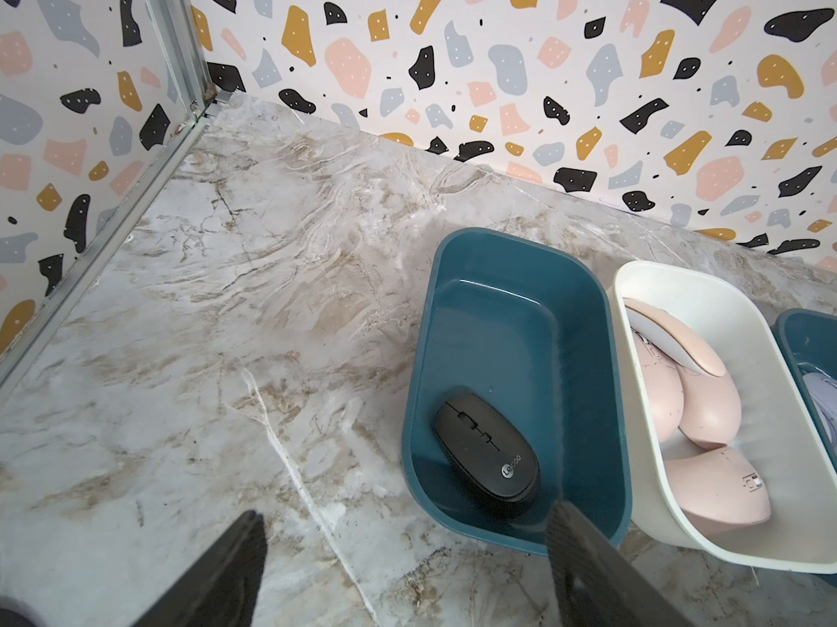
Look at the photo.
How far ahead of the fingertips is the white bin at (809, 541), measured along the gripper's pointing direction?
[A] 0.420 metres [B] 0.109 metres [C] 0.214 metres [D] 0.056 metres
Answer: B
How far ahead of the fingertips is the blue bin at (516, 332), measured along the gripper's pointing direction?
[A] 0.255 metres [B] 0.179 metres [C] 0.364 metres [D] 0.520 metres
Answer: A
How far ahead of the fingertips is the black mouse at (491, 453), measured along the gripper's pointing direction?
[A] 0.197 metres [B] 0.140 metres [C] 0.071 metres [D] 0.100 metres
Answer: B
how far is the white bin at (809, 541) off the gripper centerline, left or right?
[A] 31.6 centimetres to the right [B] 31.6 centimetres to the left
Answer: A
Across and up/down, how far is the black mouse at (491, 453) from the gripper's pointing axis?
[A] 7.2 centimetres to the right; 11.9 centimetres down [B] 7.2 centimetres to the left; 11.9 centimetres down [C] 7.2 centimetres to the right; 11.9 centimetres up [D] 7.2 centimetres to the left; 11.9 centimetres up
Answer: A
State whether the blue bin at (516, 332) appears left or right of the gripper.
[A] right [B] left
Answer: A
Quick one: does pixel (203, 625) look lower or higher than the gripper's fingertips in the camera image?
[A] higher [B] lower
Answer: B
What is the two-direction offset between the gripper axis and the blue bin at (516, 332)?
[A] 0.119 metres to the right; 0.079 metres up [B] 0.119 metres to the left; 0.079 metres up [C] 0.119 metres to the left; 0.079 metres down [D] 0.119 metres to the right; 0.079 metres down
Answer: D
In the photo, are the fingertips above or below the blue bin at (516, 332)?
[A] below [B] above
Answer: A
